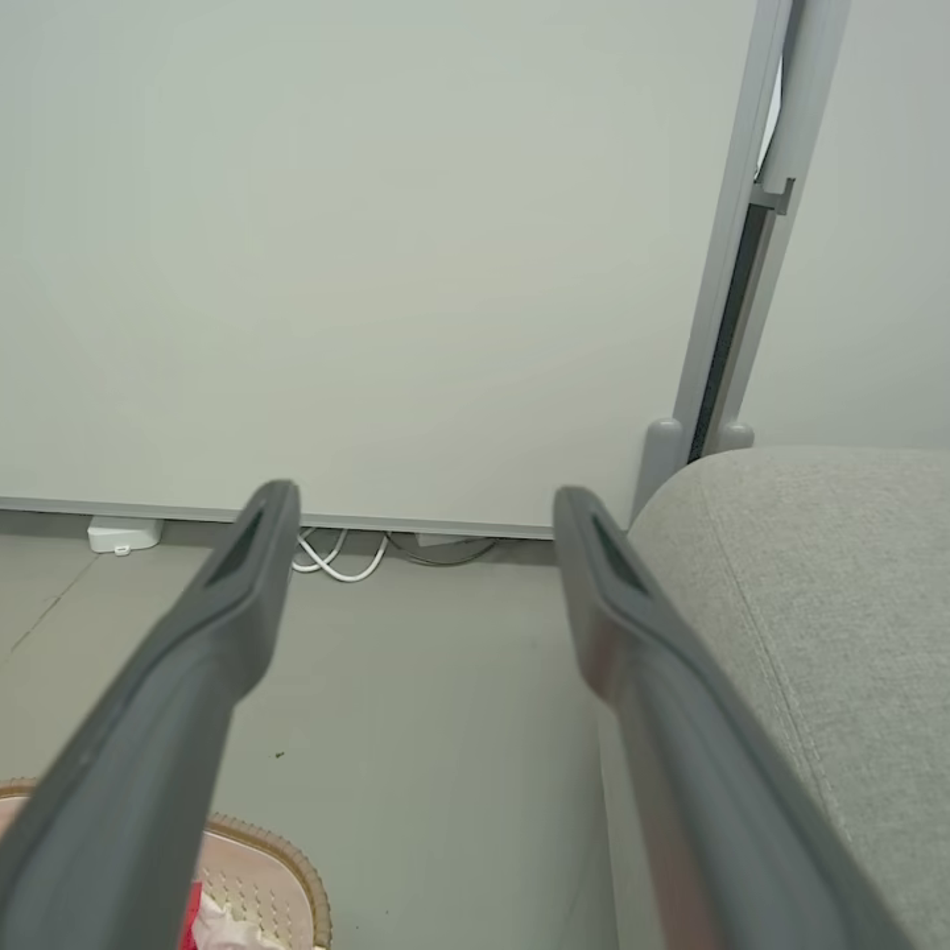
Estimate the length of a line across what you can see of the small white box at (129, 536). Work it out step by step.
Physical size ≈ 9.7 cm
Endpoints: (87, 534), (158, 538)
Size in the image = sqrt((158 - 87)^2 + (538 - 534)^2) = 71 px
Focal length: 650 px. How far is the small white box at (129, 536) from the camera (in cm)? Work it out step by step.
Depth = focal length * physical size / size in the image = 650 * 9.7 / 71 = 88.8 cm
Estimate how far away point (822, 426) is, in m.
0.73
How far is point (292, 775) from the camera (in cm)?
62.0
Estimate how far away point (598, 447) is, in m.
0.77
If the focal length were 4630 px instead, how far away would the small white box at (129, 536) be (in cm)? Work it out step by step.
Depth = focal length * physical size / size in the image = 4630 * 9.7 / 71 = 632.5 cm
